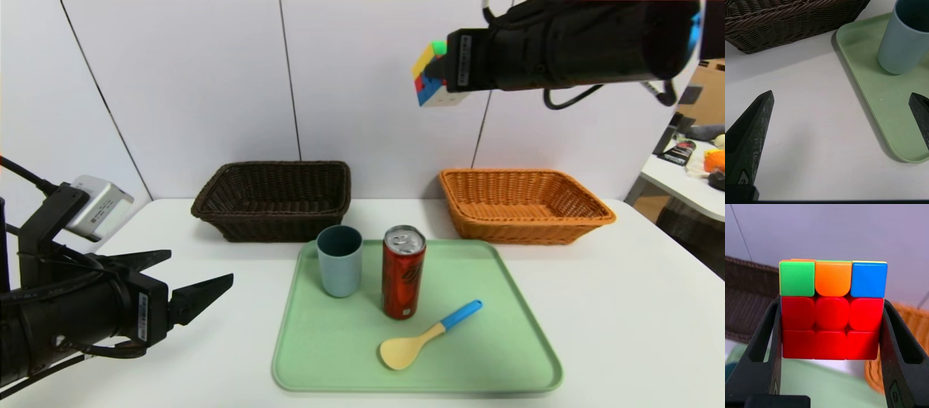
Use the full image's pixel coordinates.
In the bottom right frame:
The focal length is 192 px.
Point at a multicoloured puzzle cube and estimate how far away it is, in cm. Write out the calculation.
Pixel: (832, 322)
Edges: (781, 308), (882, 311)
Span in pixels = √((882 - 781)² + (311 - 308)²) = 101 px
Physical span ≈ 6.0 cm
Distance from the camera = focal length × physical span / span in pixels = 192 × 6.0 / 101 = 11.4 cm
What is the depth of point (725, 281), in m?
0.548
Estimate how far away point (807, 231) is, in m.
0.354
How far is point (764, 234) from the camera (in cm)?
39.5
